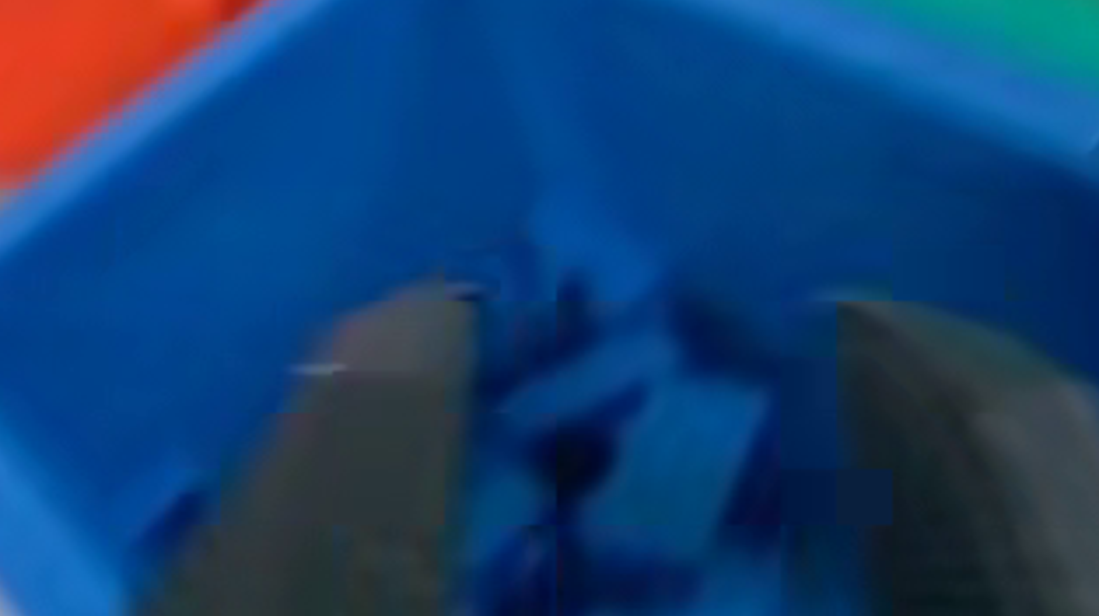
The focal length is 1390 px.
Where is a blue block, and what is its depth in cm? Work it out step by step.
Location: (652, 516)
Edge pixels: (618, 455), (728, 500)
Size in the image = √((728 - 618)² + (500 - 455)²) = 119 px
Actual size ≈ 1.9 cm
Depth = focal length × actual size / size in the image = 1390 × 1.9 / 119 = 22.2 cm
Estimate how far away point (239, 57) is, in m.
0.213
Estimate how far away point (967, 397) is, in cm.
7.3
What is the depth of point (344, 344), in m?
0.082
